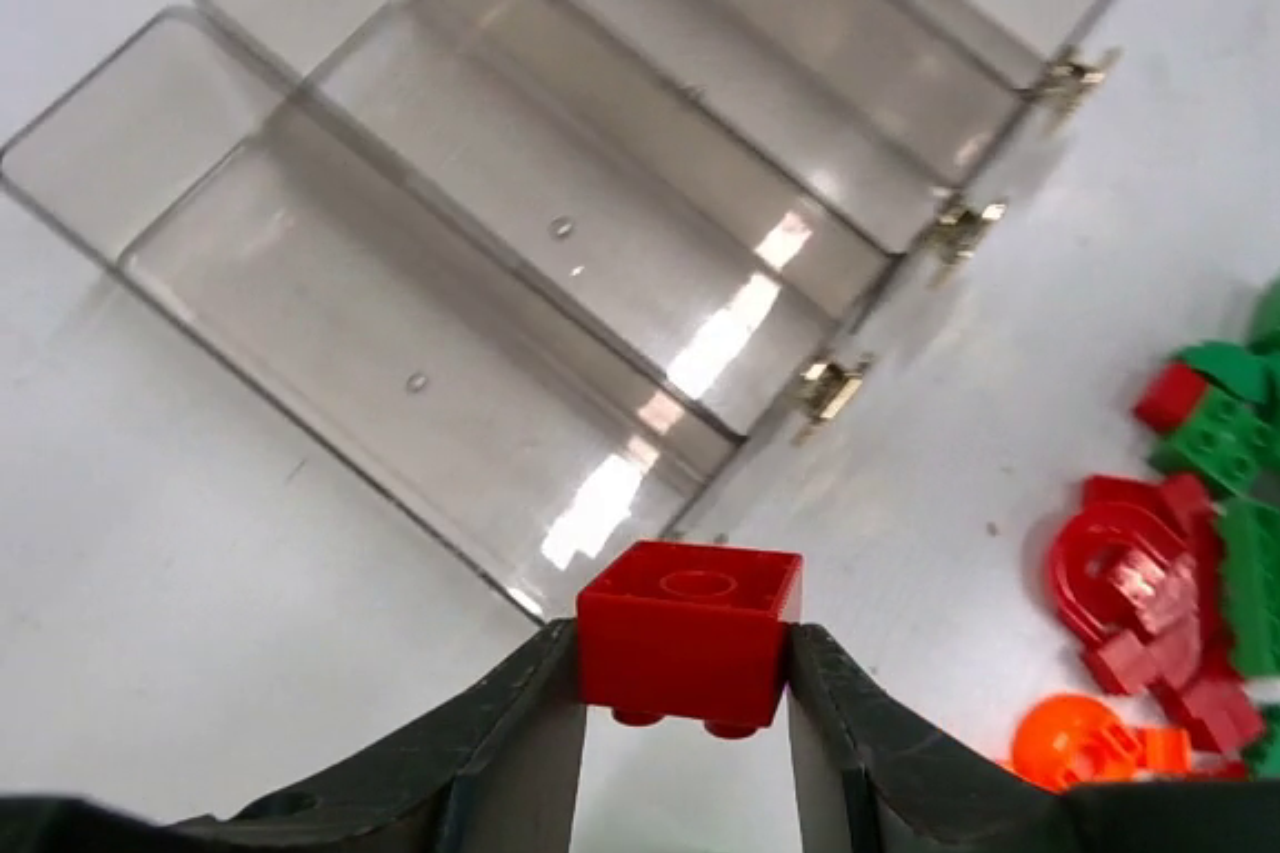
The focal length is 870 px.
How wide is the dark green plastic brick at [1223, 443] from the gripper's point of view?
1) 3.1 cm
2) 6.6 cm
1

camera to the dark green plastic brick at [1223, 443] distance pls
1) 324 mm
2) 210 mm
1

